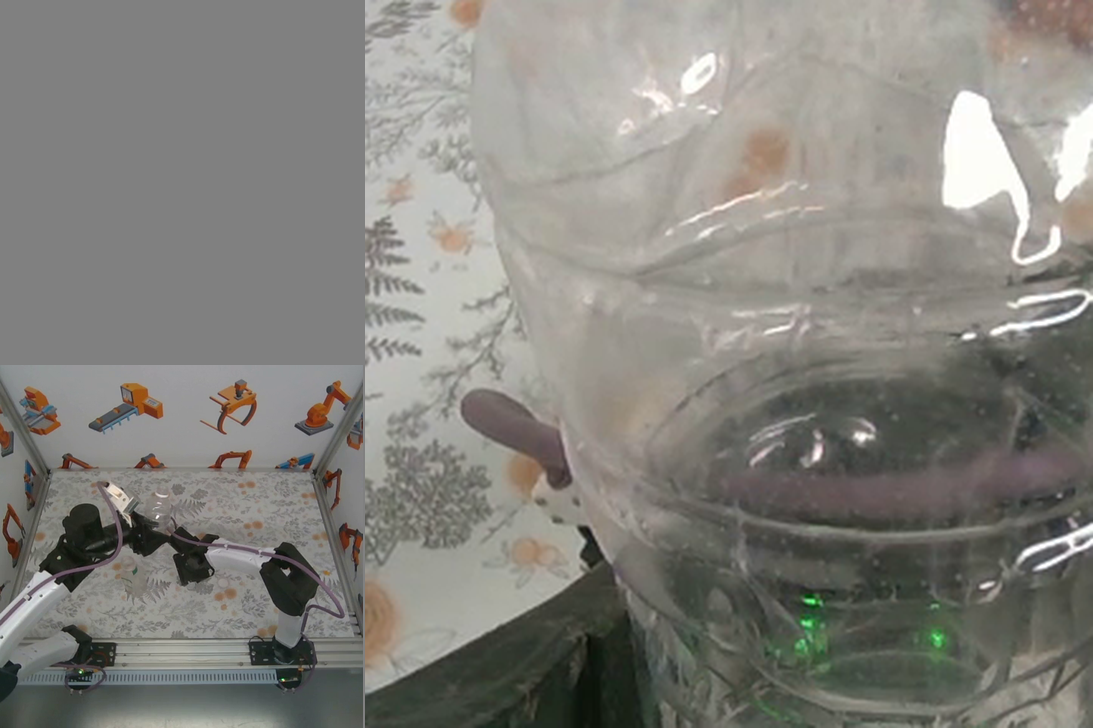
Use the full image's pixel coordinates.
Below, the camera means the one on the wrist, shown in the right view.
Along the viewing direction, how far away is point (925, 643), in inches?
About 2.9 inches
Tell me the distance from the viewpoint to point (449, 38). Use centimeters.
About 63.9 centimeters
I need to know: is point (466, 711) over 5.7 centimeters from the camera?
Yes
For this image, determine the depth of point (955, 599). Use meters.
About 0.073 meters
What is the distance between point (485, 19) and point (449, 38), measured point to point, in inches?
About 1.0 inches
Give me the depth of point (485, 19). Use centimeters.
About 64.8 centimeters
